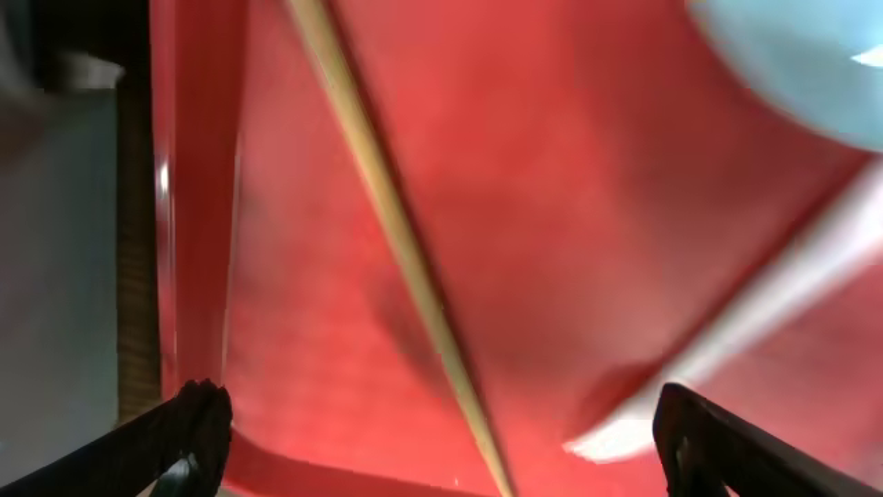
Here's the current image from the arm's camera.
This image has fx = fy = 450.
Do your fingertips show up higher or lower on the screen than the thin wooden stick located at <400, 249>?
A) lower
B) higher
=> A
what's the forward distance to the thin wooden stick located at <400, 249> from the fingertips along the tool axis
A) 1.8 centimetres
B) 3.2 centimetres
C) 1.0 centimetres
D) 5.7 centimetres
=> D
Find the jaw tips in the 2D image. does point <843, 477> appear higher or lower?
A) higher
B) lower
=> B
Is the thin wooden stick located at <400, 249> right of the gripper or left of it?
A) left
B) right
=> A
